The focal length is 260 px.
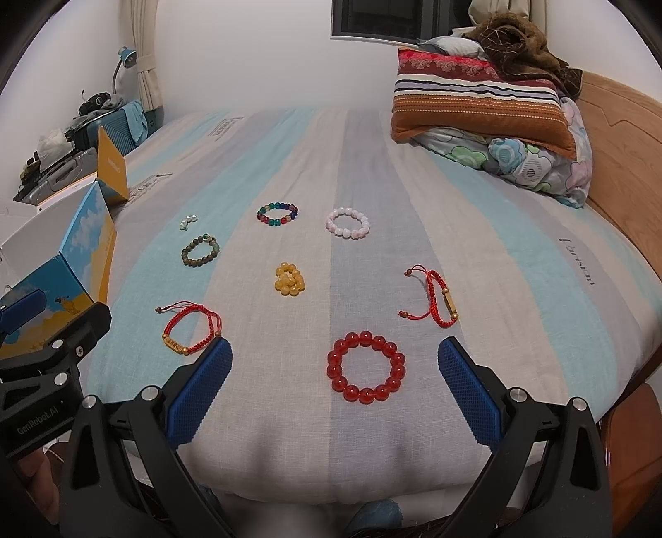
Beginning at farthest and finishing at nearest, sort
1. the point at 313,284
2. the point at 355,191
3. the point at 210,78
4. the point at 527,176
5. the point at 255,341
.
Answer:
1. the point at 210,78
2. the point at 527,176
3. the point at 355,191
4. the point at 313,284
5. the point at 255,341

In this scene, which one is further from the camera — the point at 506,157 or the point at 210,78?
the point at 210,78

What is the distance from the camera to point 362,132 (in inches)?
34.11

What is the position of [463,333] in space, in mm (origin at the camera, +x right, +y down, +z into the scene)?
(140, 71, 254)

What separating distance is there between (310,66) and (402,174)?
853 mm

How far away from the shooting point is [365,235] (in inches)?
14.67

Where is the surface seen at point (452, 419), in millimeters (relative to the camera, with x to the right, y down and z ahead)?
(104, 135, 185)

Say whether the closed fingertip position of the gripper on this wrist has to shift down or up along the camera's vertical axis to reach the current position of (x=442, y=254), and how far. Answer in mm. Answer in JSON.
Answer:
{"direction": "up", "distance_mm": 59}

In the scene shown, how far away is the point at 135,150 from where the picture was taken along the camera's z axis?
2.552 feet

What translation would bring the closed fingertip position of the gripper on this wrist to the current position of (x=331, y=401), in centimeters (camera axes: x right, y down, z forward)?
(-0.7, 7.7, 7.2)

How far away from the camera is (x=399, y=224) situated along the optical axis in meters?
0.40

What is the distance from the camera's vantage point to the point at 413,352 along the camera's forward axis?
239mm

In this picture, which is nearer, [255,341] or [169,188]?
[255,341]

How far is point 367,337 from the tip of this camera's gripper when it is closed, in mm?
124

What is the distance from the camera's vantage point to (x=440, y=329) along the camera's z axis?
0.26 metres

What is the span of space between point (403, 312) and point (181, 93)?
5.046ft

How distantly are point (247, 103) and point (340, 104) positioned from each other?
47.9 centimetres

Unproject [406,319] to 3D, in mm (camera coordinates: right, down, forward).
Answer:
(75, 54, 270)

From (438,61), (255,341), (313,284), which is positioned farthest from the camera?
(438,61)

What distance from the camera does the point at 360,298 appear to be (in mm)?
287

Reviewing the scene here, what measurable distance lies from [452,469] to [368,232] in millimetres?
322

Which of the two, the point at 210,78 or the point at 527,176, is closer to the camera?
the point at 527,176

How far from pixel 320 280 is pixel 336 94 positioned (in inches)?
44.31

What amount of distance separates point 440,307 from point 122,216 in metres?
0.63

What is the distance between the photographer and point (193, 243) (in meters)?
0.34

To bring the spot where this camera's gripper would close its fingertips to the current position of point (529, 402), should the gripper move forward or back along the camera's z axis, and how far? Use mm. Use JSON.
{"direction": "back", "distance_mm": 72}

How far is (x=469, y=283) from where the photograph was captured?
0.31 metres
